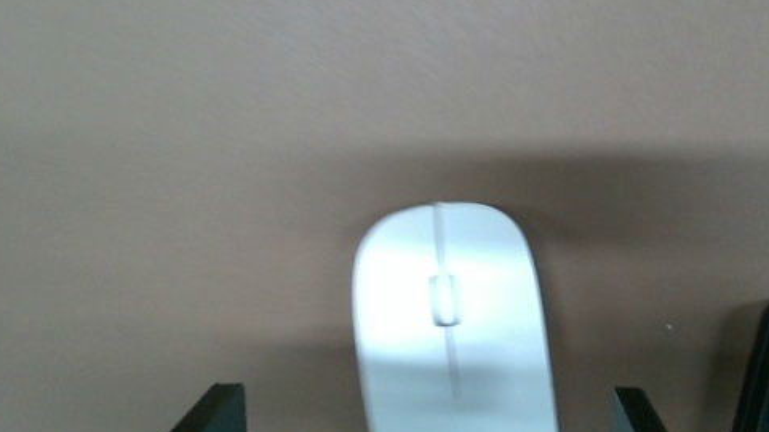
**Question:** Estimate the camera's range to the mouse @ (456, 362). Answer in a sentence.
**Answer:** From the look of it, the mouse @ (456, 362) is 0.194 m from the camera.

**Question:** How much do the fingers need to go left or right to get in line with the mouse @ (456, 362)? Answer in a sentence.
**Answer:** In the left-right direction, the mouse @ (456, 362) is displaced from the claw by 0.006 m to the right.

